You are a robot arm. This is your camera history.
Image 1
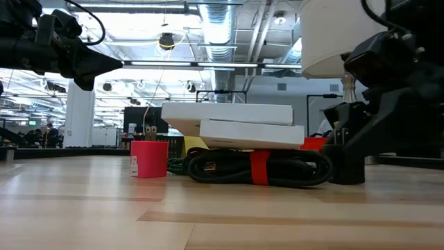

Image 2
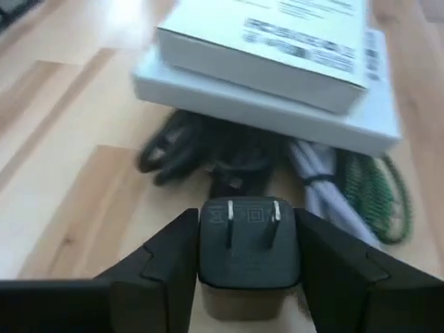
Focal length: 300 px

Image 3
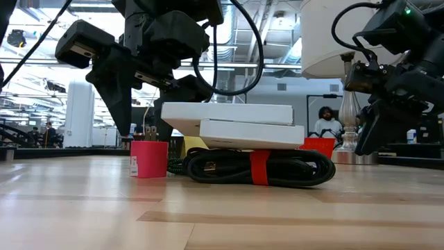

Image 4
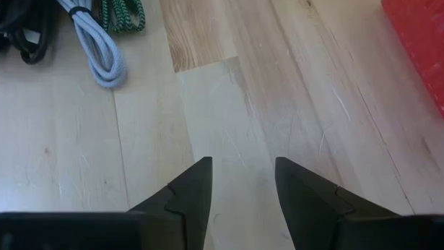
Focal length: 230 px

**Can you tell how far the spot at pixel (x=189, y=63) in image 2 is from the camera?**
around 125 mm

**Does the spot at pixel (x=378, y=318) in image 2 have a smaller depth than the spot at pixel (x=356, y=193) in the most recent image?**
yes

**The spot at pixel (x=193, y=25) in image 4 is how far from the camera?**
around 167 mm

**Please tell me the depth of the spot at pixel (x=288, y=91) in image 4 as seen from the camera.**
around 148 mm

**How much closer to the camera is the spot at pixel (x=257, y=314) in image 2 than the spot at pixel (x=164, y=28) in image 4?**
63 mm

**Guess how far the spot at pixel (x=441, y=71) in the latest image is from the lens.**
around 124 mm

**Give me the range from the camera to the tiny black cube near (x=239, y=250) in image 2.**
around 89 mm

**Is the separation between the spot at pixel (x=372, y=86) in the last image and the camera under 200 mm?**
yes

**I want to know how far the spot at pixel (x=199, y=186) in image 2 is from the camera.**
around 154 mm

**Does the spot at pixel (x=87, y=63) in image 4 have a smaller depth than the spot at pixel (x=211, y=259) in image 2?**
no

